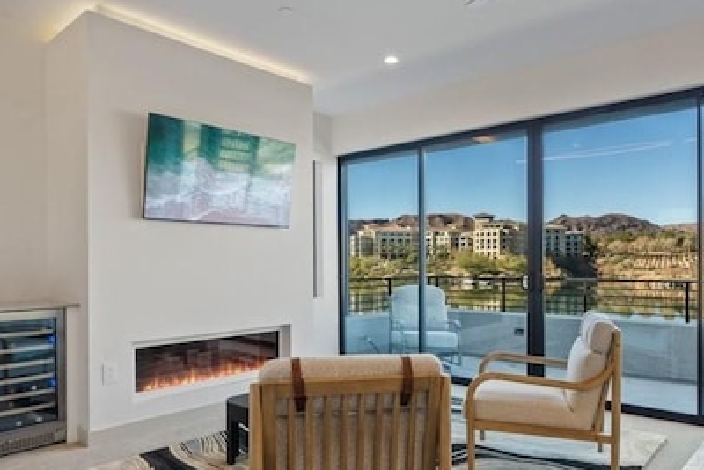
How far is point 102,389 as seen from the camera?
3.53 metres

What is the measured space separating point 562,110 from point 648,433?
8.89 ft

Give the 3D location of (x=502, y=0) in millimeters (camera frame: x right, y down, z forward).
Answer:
(1020, -1551, 3491)

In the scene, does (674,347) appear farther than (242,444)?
Yes

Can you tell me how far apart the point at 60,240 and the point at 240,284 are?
51.9 inches

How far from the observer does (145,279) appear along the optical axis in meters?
3.79

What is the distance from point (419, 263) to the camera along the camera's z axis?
5553 millimetres

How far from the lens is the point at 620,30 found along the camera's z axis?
3886 mm

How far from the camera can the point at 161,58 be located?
397 centimetres

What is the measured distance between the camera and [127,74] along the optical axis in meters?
3.79

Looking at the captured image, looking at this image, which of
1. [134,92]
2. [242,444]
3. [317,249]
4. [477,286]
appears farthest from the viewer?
[317,249]

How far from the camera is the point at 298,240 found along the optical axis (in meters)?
4.84

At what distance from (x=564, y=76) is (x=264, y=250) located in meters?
3.00

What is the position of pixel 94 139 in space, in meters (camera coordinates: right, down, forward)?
(-1.71, -0.62, 3.63)

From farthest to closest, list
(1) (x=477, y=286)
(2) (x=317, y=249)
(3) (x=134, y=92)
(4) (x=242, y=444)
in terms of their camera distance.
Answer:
(2) (x=317, y=249) > (1) (x=477, y=286) > (3) (x=134, y=92) > (4) (x=242, y=444)

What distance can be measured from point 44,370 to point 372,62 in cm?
347

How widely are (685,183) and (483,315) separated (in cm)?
214

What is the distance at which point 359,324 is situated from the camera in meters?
6.12

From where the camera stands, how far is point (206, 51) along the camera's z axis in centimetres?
422

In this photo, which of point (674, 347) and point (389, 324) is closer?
point (674, 347)

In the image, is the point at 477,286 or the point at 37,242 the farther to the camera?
the point at 477,286

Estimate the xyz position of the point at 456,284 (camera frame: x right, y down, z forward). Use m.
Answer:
(1.12, 0.53, 5.28)

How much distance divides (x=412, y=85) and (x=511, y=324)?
257cm
